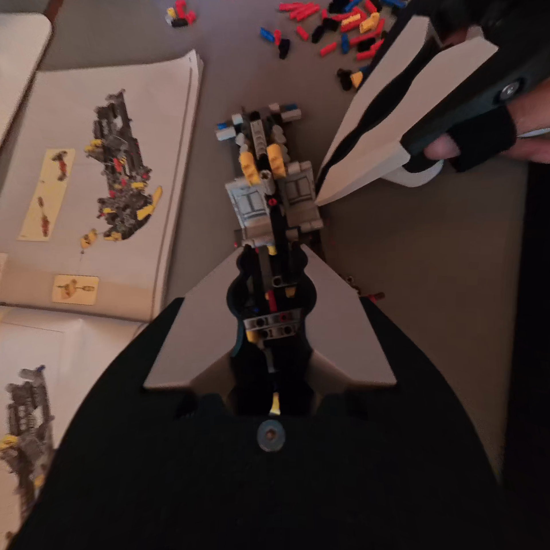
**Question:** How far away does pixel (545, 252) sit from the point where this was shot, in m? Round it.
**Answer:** 0.15 metres

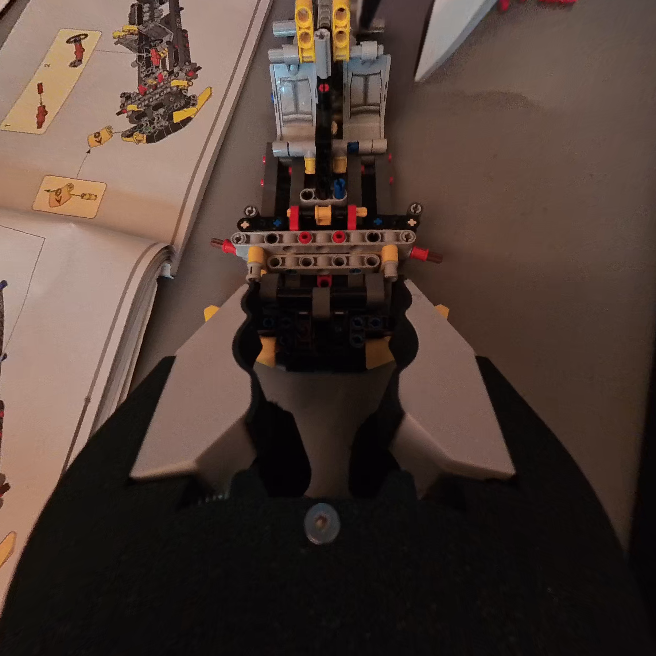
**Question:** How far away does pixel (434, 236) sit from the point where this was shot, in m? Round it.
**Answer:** 0.16 metres

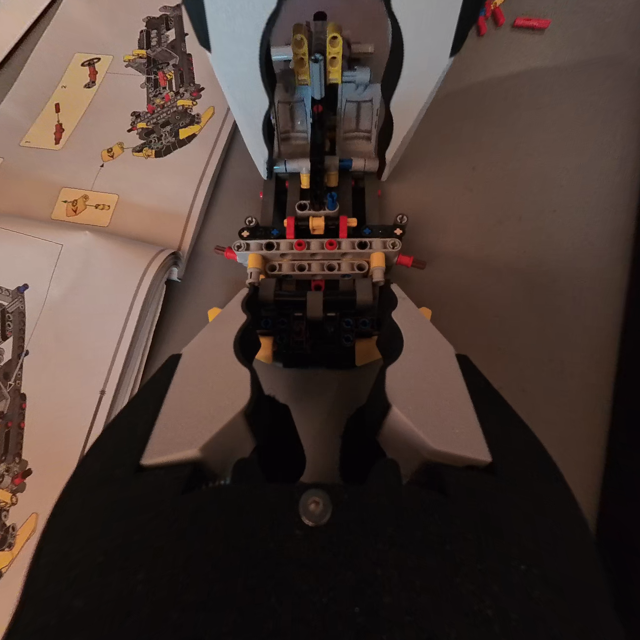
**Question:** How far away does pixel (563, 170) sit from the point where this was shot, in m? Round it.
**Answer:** 0.17 metres

